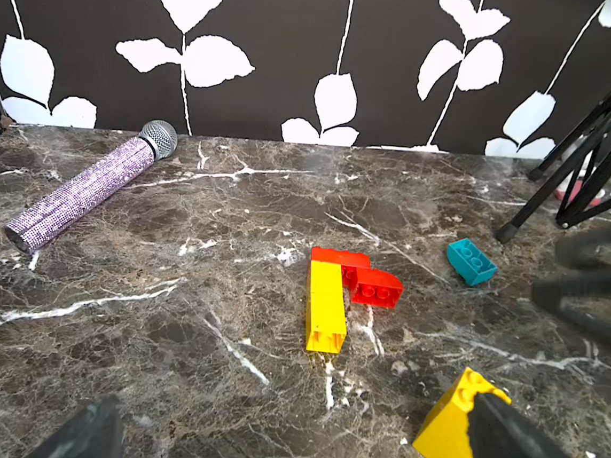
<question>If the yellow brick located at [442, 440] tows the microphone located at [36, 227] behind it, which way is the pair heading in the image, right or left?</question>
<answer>Right</answer>
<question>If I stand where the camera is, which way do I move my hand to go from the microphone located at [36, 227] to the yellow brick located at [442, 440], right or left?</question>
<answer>Right</answer>
